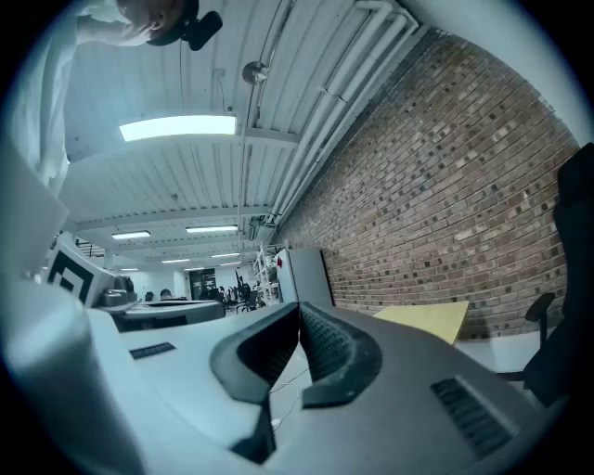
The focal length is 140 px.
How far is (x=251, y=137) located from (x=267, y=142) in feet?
0.68

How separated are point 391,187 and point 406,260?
62.8 centimetres

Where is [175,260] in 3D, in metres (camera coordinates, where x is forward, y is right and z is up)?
(3.388, -3.706, -0.873)

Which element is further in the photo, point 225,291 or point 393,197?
point 225,291

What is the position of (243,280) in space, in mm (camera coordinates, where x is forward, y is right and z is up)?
(3710, -1562, -1403)

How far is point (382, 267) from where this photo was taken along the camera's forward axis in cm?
119.1

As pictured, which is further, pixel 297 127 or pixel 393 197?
pixel 297 127

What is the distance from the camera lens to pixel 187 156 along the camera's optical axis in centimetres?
152.8

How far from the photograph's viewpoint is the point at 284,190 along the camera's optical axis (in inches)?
90.73

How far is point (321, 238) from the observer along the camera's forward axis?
6.961 ft

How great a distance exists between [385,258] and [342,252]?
61.2cm

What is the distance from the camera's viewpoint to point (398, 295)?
102.7 cm

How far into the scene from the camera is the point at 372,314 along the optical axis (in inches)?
50.38

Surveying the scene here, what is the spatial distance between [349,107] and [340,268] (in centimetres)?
189.7

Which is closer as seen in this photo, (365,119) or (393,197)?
(393,197)

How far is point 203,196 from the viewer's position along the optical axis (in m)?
2.42

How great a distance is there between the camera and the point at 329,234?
192.8 cm

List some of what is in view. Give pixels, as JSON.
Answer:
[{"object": "tabletop", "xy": [427, 319]}]
